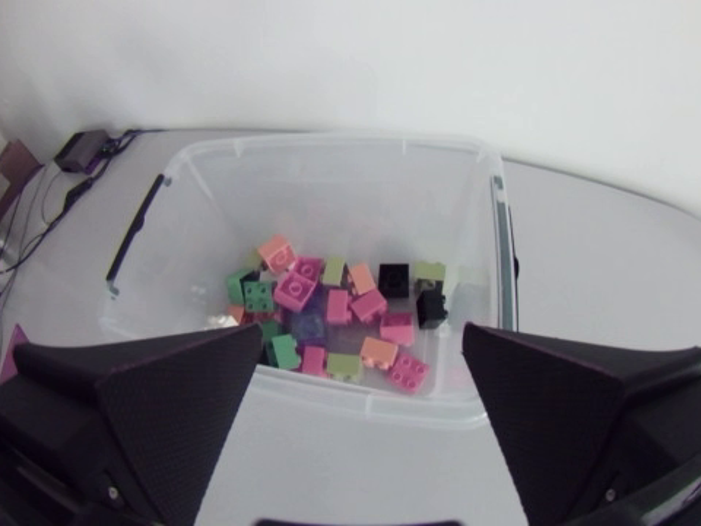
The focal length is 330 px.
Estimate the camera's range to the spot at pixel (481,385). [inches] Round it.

4 inches.

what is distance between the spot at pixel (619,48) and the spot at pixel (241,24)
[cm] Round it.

50 centimetres.

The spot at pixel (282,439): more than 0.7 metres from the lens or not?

No.

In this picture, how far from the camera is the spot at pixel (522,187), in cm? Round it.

40 centimetres.

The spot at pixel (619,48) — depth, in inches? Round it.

9 inches.

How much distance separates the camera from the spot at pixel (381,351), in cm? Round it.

30 centimetres.

